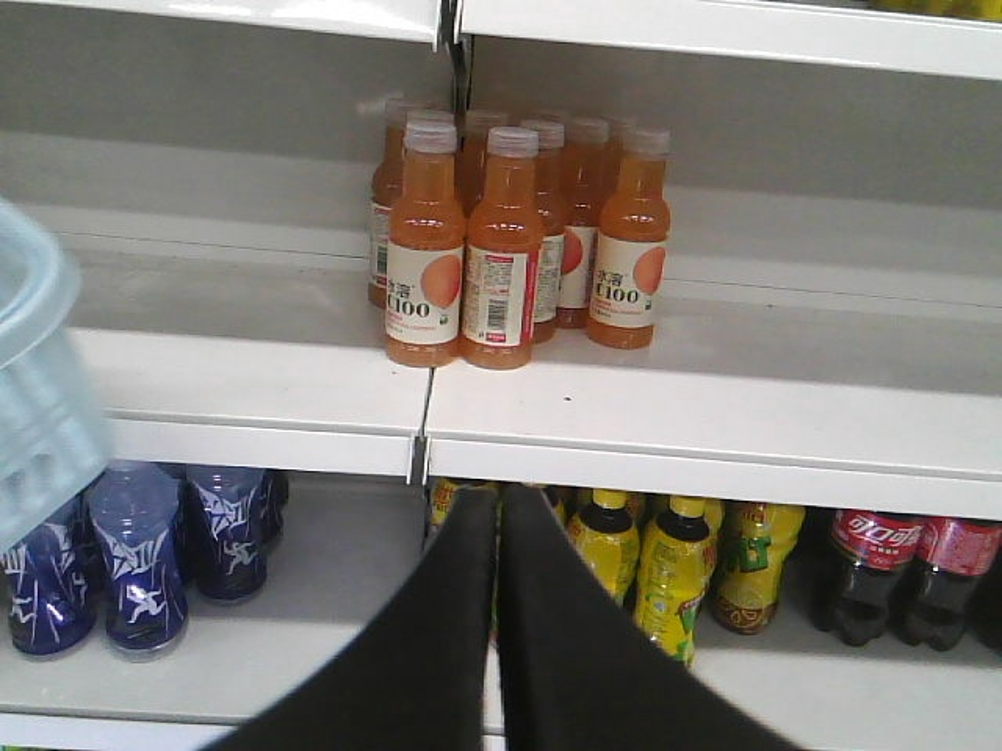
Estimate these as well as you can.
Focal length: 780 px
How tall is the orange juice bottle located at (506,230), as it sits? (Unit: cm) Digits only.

18.8

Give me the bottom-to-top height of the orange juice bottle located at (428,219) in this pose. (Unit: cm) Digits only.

19.0

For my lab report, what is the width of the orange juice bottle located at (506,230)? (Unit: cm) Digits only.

6.0

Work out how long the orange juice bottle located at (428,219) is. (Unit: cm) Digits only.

19.7

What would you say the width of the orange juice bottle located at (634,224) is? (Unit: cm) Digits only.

5.7

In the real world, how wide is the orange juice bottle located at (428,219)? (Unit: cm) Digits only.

5.9

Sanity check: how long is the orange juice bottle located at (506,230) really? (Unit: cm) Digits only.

19.7

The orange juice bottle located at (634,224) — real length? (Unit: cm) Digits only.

19.4

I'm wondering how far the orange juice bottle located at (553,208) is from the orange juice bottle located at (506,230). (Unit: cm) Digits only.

6.5

